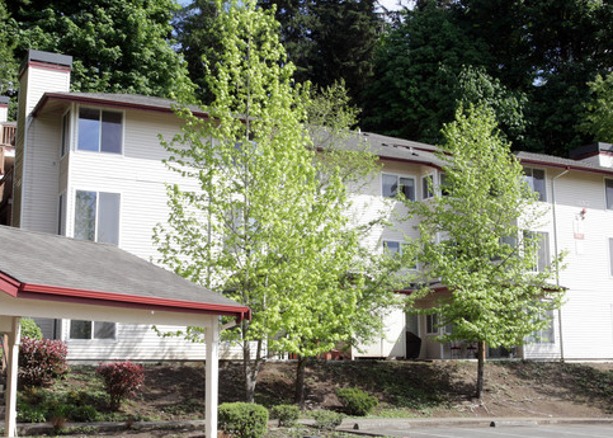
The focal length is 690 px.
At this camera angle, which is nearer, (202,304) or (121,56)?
(202,304)

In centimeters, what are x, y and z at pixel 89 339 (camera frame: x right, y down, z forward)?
(-729, 406, 2339)

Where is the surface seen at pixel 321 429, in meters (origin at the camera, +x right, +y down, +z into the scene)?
(0.37, 5.13, 16.76)

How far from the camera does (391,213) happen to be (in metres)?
30.9

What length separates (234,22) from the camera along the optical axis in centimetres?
1815

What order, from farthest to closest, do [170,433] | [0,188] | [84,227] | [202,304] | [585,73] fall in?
1. [585,73]
2. [0,188]
3. [84,227]
4. [170,433]
5. [202,304]

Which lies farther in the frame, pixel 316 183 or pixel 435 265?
pixel 435 265

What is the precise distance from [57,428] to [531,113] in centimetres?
4108

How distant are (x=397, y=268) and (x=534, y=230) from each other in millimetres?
12464

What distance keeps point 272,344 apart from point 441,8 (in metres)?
46.9

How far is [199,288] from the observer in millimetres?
13901

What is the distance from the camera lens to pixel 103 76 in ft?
133

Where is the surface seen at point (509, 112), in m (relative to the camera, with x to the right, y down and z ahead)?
(13.83, -7.25, 47.19)

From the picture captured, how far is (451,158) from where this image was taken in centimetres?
3078

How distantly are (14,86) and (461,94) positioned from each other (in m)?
28.2

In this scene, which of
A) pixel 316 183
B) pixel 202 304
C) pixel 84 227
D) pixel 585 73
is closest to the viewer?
pixel 202 304

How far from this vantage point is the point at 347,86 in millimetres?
53992

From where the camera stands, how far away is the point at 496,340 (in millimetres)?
24243

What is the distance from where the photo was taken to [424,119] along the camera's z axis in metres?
47.7

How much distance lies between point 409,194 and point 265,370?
11783mm

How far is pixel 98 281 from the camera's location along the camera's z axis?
11.5 meters

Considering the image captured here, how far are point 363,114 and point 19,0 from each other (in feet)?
79.2
